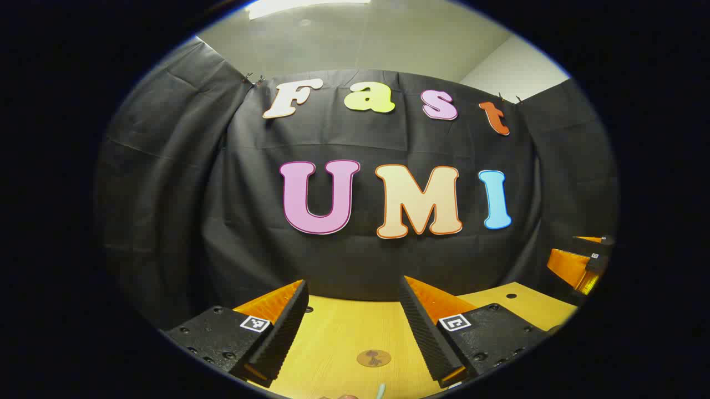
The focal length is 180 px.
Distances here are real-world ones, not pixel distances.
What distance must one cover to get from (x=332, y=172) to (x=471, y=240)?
0.608m

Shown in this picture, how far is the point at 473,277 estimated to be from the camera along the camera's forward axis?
535 mm

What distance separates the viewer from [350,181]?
61.6 cm

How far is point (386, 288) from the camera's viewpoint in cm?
60.0

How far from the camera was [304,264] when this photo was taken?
614 millimetres

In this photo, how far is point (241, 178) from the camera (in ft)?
2.116

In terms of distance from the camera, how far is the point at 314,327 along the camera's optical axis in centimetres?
39.5

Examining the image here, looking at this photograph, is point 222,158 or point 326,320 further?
point 222,158

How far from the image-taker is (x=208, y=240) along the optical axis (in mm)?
555

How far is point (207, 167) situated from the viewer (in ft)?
2.024

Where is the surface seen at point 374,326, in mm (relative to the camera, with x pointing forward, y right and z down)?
(410, 59, 422)

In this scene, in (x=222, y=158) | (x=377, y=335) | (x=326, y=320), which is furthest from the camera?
(x=222, y=158)

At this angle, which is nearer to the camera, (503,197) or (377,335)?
(377,335)

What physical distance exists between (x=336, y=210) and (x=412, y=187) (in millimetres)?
290

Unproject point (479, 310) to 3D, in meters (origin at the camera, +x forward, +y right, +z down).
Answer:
(0.062, 0.069, 0.068)

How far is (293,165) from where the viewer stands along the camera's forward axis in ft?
2.093

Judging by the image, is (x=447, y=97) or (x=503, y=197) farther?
(x=447, y=97)

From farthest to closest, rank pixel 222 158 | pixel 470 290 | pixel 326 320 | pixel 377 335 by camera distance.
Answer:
pixel 222 158 → pixel 470 290 → pixel 326 320 → pixel 377 335

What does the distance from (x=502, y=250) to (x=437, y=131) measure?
0.628 metres

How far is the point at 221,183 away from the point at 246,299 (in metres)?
0.599

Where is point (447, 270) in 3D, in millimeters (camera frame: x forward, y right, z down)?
(579, 361, 301)

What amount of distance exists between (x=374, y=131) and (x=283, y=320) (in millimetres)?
715

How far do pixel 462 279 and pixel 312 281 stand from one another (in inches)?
23.64
